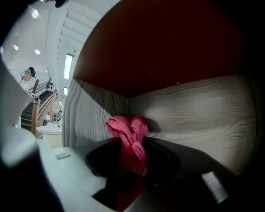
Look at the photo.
Relative to the camera, the spot at pixel (128, 89) sits at a depth of 12 cm.
The depth of the red cloth at (130, 132) is 8 cm.
The camera depth at the side wall at (95, 111) is 10 cm.
The distance between the camera and the spot at pixel (96, 93) comes out to 10 cm.
Of the spot at pixel (78, 84) and the spot at pixel (177, 156), the shallower in depth is the spot at pixel (177, 156).
